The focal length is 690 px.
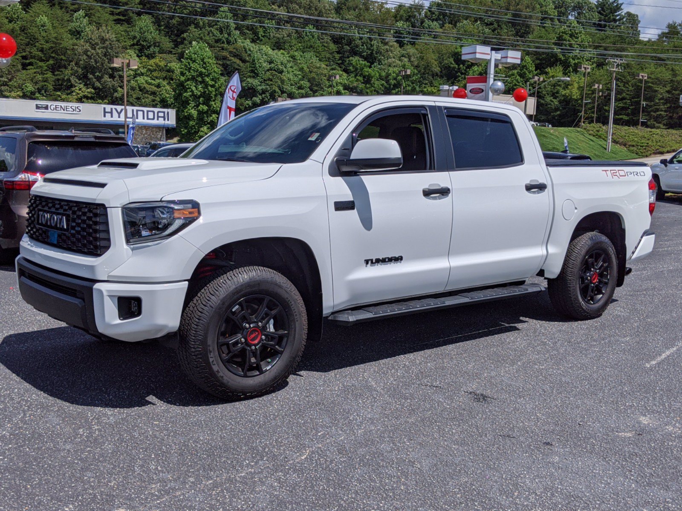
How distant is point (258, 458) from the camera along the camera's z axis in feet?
11.8

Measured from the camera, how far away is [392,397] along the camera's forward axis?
14.8 feet

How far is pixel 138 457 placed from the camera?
357cm

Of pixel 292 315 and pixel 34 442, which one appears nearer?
pixel 34 442

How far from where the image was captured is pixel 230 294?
13.7 ft

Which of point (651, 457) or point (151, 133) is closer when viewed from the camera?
point (651, 457)

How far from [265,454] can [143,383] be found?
1.37 meters

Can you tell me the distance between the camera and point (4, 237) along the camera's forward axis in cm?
814

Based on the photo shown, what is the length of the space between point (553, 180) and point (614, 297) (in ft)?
7.58

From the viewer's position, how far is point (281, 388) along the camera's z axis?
15.3 feet

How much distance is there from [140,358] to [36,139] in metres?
4.48

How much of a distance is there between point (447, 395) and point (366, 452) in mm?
1053

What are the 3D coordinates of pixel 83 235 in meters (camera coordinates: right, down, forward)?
(-1.54, -0.12, 4.15)

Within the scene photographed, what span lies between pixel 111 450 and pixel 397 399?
1.78m

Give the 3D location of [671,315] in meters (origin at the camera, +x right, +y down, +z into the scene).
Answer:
(3.27, 0.60, 6.88)

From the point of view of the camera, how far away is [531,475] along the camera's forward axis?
3.48m

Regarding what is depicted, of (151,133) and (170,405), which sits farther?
(151,133)

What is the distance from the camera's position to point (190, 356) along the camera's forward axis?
4.10 metres

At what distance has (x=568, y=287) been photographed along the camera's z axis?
6312 mm

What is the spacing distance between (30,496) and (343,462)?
1484 millimetres

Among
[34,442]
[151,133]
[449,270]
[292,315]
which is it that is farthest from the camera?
[151,133]

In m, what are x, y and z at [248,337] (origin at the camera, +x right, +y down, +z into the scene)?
(-0.58, 0.51, 4.32)

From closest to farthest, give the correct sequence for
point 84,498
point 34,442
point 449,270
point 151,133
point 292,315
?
point 84,498 → point 34,442 → point 292,315 → point 449,270 → point 151,133
